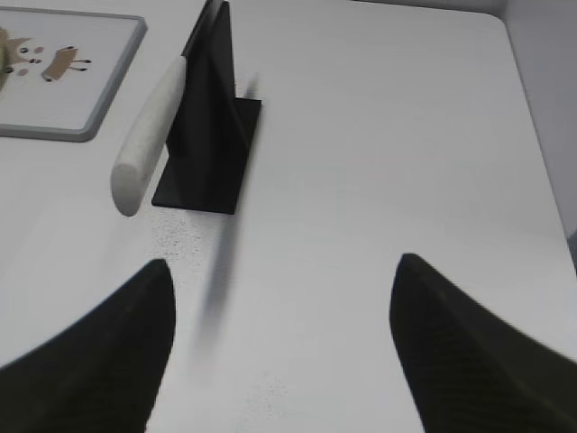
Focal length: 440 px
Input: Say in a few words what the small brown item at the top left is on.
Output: a grey-bordered board or tray
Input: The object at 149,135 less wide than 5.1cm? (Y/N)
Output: Y.
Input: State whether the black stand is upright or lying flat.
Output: upright
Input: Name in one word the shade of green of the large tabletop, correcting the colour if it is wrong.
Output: White
